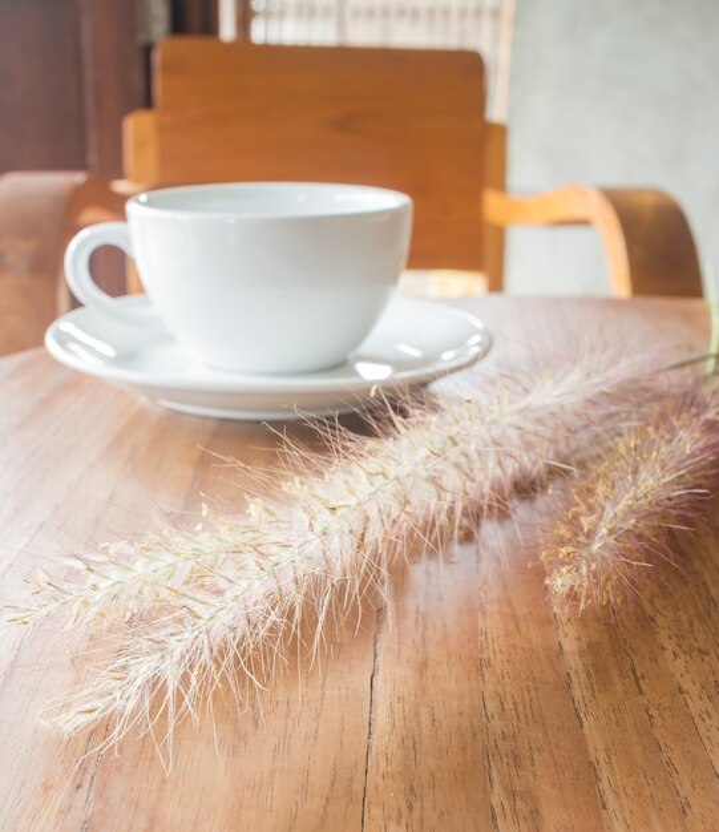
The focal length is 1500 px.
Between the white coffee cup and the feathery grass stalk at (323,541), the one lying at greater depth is the white coffee cup.
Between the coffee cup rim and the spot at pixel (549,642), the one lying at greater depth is the coffee cup rim.
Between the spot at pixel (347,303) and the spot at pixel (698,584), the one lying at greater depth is the spot at pixel (347,303).
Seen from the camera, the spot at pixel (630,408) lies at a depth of 19.7 in.
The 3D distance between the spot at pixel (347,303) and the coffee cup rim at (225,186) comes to 3.5 in.
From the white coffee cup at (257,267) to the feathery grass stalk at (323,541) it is 5.2 in.
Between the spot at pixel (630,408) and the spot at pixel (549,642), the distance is 5.2 in.
